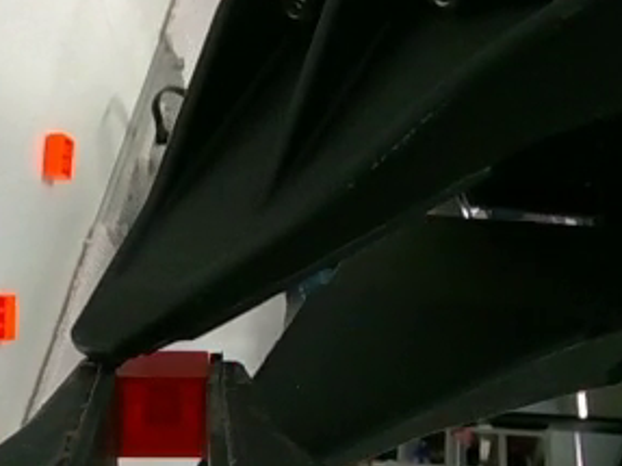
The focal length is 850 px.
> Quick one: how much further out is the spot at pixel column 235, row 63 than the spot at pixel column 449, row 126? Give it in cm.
Approx. 3.3 cm.
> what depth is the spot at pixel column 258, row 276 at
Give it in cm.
Approx. 12.8 cm.
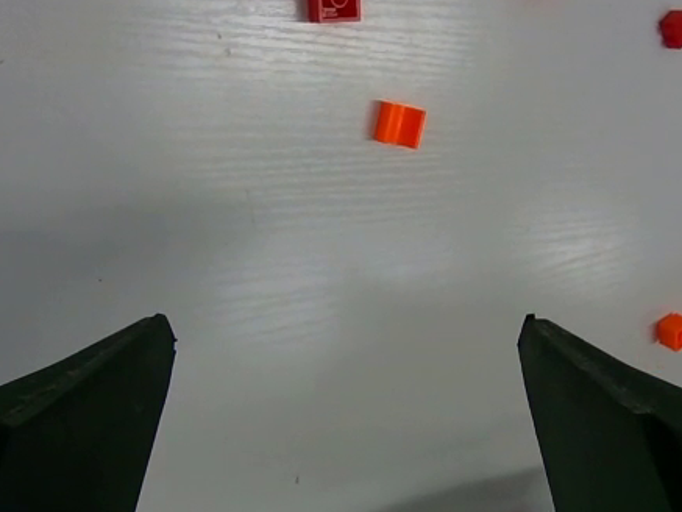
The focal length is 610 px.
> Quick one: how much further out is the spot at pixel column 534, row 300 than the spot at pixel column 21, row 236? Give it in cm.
Approx. 11.0 cm.
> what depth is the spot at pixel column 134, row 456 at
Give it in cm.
Approx. 12.8 cm.
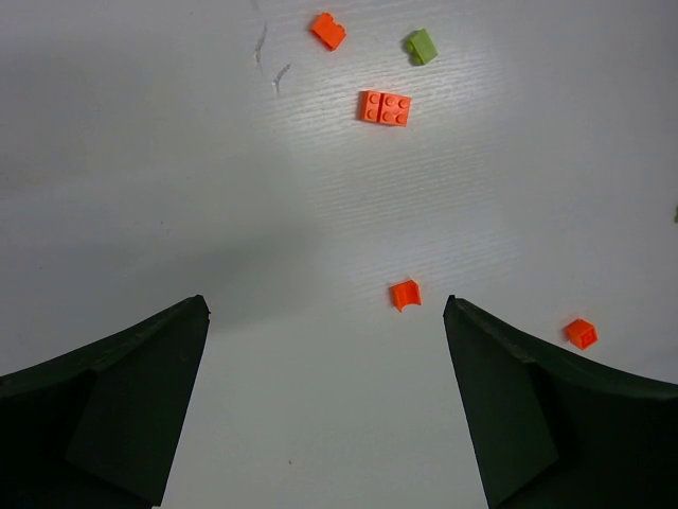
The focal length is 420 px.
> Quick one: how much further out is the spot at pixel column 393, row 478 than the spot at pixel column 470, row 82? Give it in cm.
Approx. 9.0 cm.
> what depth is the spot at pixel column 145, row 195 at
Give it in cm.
Approx. 21.8 cm.
